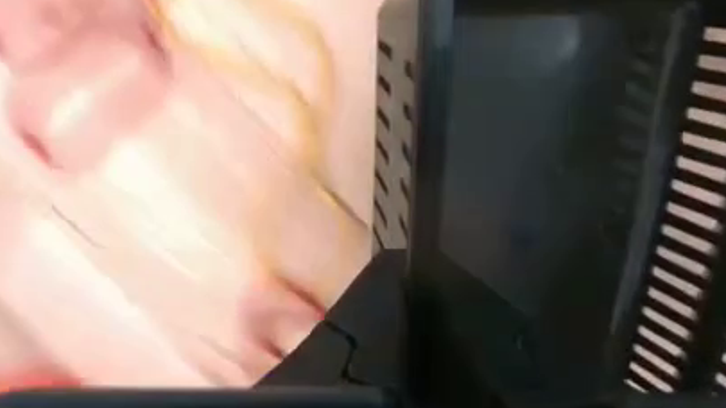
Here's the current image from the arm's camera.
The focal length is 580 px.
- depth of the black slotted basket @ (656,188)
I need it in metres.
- approx. 0.170 m
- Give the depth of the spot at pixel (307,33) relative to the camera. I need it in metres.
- approx. 0.216 m
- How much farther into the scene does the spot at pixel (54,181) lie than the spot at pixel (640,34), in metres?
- approx. 0.074 m
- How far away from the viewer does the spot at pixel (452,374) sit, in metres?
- approx. 0.080 m
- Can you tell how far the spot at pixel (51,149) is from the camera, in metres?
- approx. 0.234 m
